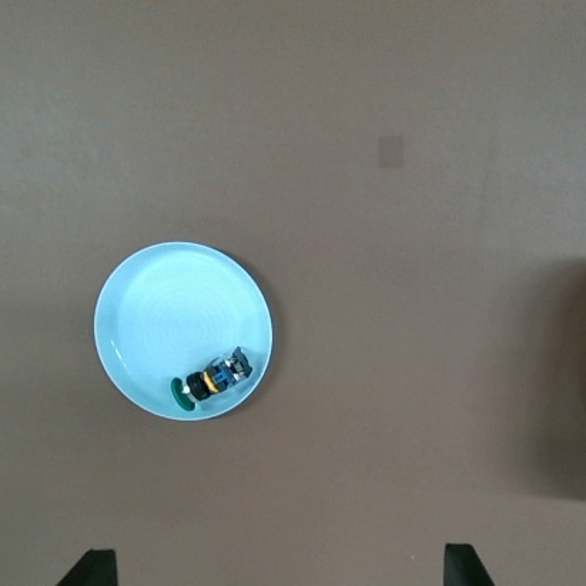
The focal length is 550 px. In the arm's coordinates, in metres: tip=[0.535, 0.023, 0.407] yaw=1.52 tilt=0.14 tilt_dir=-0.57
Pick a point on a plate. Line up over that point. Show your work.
Plate: at (166, 321)
Going straight down, the gripper lands at: (336, 325)
Offset right in the picture ≈ -0.179 m
Offset up in the picture ≈ 0.007 m
Picture right, in the arm's axes = (cos(yaw), sin(yaw)) = (cos(1.52), sin(1.52)) = (0.051, 0.999)
Picture up, in the arm's axes = (-sin(yaw), cos(yaw)) = (-0.999, 0.051)
Move = offset right × picture right + offset up × picture up = -0.179 × (0.051, 0.999) + 0.007 × (-0.999, 0.051) = (-0.016, -0.178) m
Goal = tip + move = (0.535, 0.023) + (-0.016, -0.178) = (0.519, -0.155) m
Distance to move = √((-0.016)² + (-0.178)²) = 0.179 m
Already lined up (within 0.02 m)? 0.179 ≥ 0.02, so no
